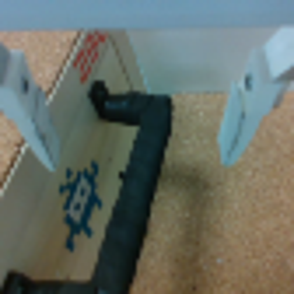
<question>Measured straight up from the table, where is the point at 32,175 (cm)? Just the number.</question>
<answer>19.2</answer>
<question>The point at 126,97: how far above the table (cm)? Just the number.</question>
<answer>15.9</answer>
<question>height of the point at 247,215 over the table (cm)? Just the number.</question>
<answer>0.0</answer>
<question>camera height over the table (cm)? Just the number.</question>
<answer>39.9</answer>
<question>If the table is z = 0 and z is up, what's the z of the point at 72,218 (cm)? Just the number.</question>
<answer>11.6</answer>
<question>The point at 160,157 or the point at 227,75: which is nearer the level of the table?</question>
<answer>point at 227,75</answer>
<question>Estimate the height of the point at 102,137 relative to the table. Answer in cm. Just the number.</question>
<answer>12.0</answer>
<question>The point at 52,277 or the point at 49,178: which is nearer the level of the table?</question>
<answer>point at 52,277</answer>
